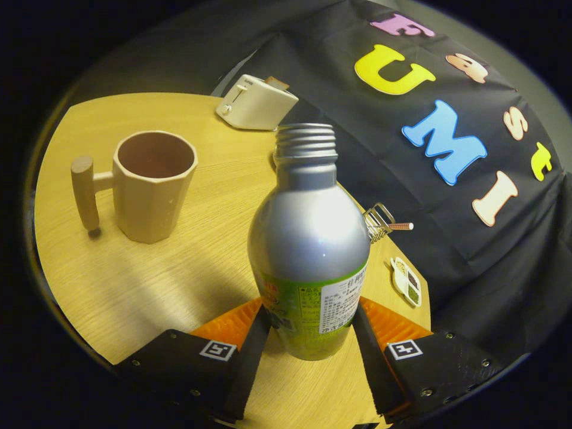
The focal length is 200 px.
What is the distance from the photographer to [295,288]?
0.265 feet

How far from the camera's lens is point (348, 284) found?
0.08 meters

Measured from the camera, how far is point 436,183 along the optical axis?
0.59 m

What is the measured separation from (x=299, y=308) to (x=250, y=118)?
56.1 centimetres

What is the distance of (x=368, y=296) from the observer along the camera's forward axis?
0.34 meters

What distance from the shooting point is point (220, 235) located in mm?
259

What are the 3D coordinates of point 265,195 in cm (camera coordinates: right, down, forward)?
(-4.2, -4.3, 38.5)

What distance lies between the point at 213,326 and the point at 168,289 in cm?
11.1

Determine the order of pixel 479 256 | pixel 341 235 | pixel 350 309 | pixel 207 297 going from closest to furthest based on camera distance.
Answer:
pixel 341 235, pixel 350 309, pixel 207 297, pixel 479 256

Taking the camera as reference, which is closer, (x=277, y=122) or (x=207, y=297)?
(x=207, y=297)

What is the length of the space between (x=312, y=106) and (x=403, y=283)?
0.82m

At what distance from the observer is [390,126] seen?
0.61m

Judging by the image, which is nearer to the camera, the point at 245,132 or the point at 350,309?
the point at 350,309

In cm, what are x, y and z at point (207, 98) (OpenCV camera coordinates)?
(-36.3, -56.9, 65.3)

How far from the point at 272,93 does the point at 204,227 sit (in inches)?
17.69

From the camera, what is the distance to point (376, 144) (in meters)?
0.66

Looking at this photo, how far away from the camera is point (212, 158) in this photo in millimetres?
379
